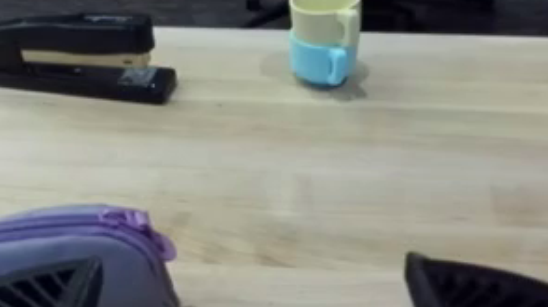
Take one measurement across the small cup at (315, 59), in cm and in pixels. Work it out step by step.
True span ~ 5.2 cm
Edges: (289, 53), (351, 68)
Apparent span = sqrt((351 - 289)**2 + (68 - 53)**2) = 64 px
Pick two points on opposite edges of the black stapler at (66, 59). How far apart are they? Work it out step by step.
True span ~ 6.1 cm
Edges: (63, 92), (71, 16)
Apparent span = sqrt((71 - 63)**2 + (92 - 16)**2) = 76 px
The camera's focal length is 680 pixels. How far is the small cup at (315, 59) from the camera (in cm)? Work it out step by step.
Depth = focal length * true span / apparent span = 680 * 5.2 / 64 = 55.2 cm
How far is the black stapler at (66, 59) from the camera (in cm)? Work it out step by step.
Depth = focal length * true span / apparent span = 680 * 6.1 / 76 = 54.6 cm
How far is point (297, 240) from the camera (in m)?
0.42
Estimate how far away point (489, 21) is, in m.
2.57
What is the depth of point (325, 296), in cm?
38.3
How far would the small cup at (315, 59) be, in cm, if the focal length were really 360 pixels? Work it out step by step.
Depth = focal length * true span / apparent span = 360 * 5.2 / 64 = 29.2 cm
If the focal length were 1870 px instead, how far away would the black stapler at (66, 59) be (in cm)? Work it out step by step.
Depth = focal length * true span / apparent span = 1870 * 6.1 / 76 = 150.1 cm
